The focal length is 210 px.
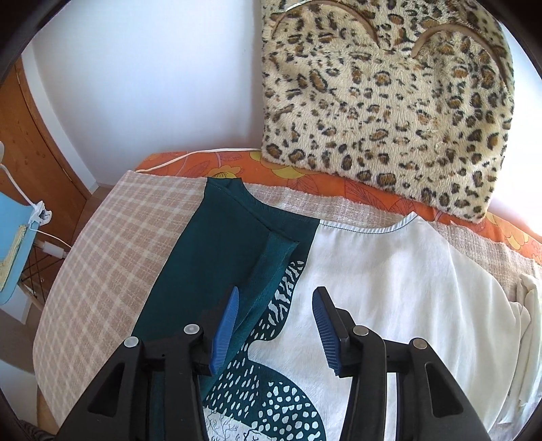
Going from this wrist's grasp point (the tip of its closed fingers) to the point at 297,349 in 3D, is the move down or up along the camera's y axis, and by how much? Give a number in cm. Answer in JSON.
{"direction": "down", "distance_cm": 5.9}

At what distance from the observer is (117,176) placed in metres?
0.888

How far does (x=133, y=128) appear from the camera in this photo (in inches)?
20.91

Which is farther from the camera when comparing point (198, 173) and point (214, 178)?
point (198, 173)

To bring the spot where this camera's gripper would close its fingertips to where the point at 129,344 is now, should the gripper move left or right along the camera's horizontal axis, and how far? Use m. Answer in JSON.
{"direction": "left", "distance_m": 0.058}

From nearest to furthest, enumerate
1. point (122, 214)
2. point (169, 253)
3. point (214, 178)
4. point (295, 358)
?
point (295, 358) < point (169, 253) < point (214, 178) < point (122, 214)

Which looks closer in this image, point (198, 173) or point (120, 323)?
point (120, 323)

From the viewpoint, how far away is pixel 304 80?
0.216m

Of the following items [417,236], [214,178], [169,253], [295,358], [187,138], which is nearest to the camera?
[295,358]

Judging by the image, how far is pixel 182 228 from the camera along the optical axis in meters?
0.257

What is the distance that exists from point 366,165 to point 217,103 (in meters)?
0.343

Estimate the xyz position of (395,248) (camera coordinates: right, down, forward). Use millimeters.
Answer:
(129, 13, 193)

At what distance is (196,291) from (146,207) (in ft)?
0.667

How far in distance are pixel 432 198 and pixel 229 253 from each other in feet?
0.857

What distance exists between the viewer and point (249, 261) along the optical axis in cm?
20.4

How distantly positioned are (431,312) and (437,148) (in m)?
0.194

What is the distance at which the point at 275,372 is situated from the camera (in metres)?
0.142

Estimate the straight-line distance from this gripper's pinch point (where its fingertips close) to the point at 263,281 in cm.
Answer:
5.3

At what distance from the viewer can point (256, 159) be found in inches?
12.91

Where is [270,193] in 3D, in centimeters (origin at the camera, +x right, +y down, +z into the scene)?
(-0.3, -5.4, 26.6)

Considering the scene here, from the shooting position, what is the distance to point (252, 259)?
205 mm

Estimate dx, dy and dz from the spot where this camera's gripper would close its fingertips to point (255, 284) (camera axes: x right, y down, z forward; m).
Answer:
(-0.017, 0.007, 0.053)

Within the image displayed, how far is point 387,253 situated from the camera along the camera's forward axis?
0.635 ft

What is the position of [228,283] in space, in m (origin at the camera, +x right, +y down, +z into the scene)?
(-0.043, 0.046, 0.195)

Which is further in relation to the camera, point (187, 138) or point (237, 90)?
point (187, 138)

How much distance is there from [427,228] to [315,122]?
193 mm

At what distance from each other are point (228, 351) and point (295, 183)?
22.1cm
